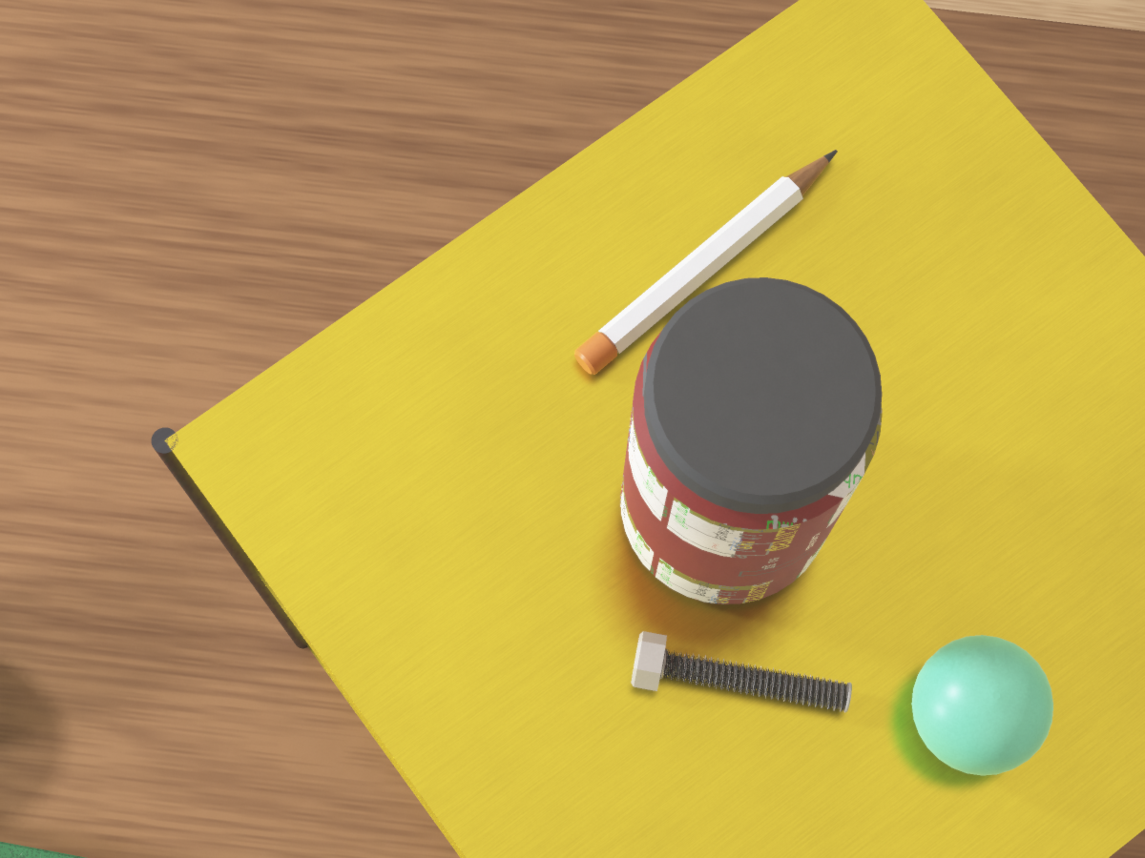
Prompt: Is the jar located at (747, 438) further away from the camera than the pencil located at (697, 267)? Reply YES or NO.
Response: NO

Prompt: Estimate depth: pixel (614, 134). A rough figure will do.
Response: It's about 0.73 metres away.

Prompt: camera to the ball located at (983, 704) distance pls
A rough figure will do.
Response: Its depth is about 0.63 metres.

Prompt: How long would a straight line from the pencil located at (697, 267) to the jar located at (747, 438) be? A rough figure will do.
Response: Around 0.16 metres.

Prompt: Between the bolt located at (736, 677) and the ball located at (983, 704), what's the distance? A rough figure will do.
Response: I'd say 0.08 metres.

